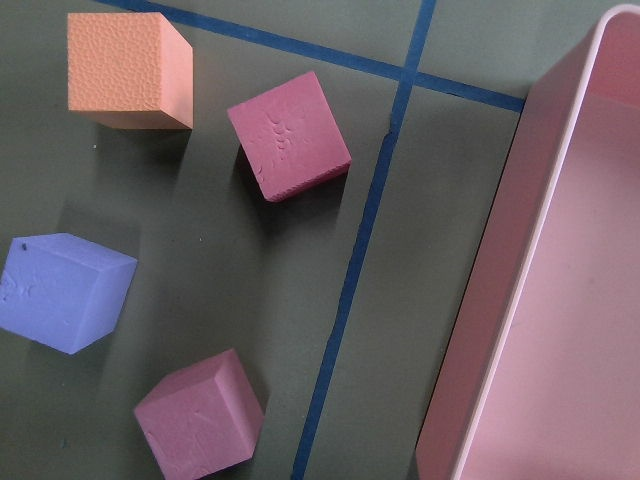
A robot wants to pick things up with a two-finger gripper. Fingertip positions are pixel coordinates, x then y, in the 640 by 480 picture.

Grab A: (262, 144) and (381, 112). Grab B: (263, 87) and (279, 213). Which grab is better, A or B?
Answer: B

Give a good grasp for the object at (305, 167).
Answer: [[240, 167], [348, 118]]

